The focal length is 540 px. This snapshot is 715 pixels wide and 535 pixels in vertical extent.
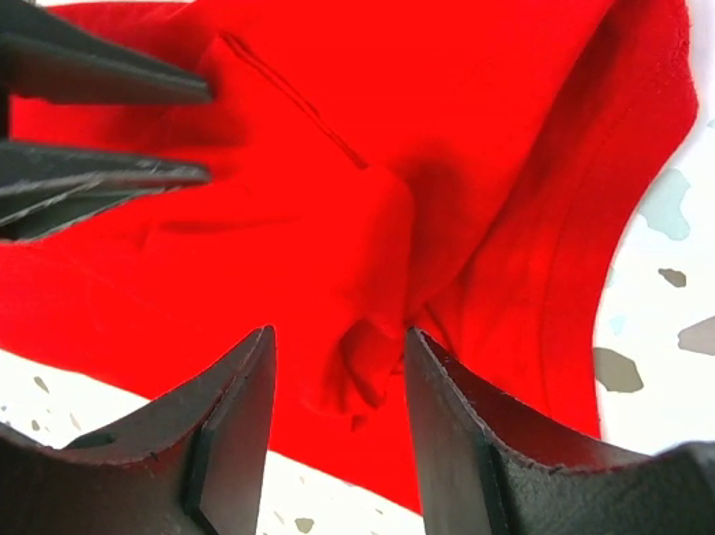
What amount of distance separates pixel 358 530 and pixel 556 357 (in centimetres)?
17.3

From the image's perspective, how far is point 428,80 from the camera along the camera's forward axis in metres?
0.173

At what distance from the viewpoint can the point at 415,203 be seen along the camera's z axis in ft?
0.605

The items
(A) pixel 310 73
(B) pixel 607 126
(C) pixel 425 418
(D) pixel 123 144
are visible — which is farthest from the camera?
(D) pixel 123 144

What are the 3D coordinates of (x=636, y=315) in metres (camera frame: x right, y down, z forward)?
(0.092, 0.016, 0.179)

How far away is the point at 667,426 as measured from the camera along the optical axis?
190 mm

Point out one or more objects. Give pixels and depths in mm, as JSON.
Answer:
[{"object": "shirt", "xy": [367, 279], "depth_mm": 167}]

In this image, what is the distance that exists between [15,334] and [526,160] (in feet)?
1.291

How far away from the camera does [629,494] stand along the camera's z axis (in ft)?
0.130

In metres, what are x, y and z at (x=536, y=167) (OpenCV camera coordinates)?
(0.056, -0.031, 0.170)

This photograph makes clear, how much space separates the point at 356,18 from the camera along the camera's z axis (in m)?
0.176

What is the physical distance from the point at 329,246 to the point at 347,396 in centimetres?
6.7

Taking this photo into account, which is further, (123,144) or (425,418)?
(123,144)

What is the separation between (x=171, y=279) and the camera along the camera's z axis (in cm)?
22.3

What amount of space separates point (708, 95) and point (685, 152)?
0.016m

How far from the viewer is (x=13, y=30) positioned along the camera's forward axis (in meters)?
0.151

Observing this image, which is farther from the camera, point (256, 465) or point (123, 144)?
point (123, 144)

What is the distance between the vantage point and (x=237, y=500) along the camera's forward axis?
0.095 meters
